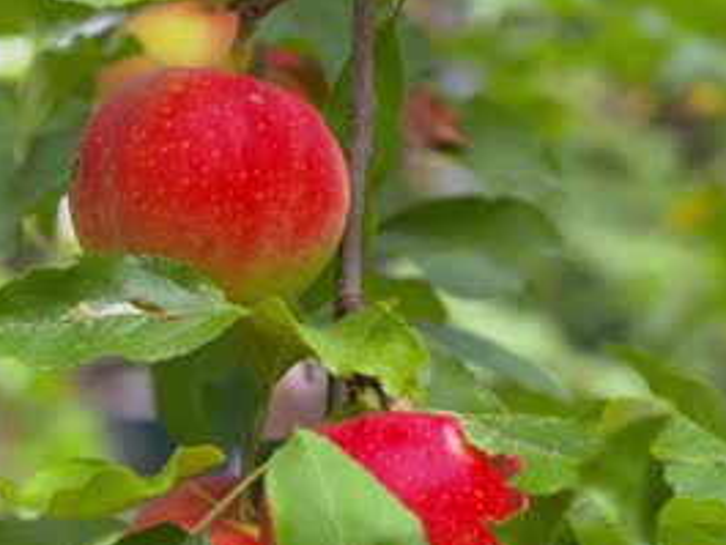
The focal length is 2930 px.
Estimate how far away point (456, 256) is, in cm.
95.2
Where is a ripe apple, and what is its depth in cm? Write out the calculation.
Location: (212, 182)
Edges: (80, 146), (343, 214)
Span in the image = √((343 − 80)² + (214 − 146)²) = 272 px
Physical span ≈ 6.6 cm
Depth = focal length × physical span / span in the image = 2930 × 6.6 / 272 = 71.1 cm
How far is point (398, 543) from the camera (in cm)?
61.7
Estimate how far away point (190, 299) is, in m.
0.68
